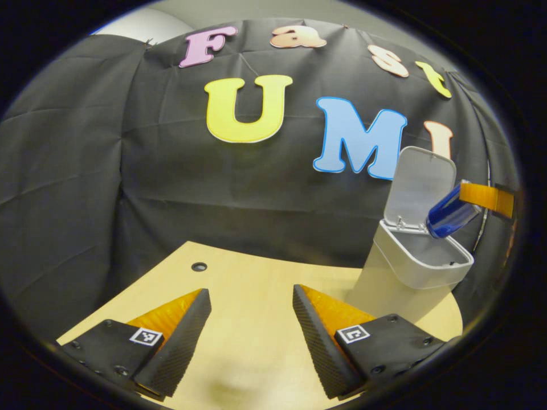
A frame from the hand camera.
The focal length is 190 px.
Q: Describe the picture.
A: A fisheye view shows a two-fingered gripper over a pale wooden table, with an open-lidded bin on the right, a blue object held above it by an orange-tipped part, and colourful letters on a black cloth behind.
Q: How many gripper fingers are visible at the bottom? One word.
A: Two
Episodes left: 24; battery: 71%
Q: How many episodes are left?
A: There are 24 episodes left.
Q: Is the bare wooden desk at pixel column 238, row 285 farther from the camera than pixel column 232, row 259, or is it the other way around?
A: Pixel column 232, row 259
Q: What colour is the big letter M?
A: The big letter M is blue.
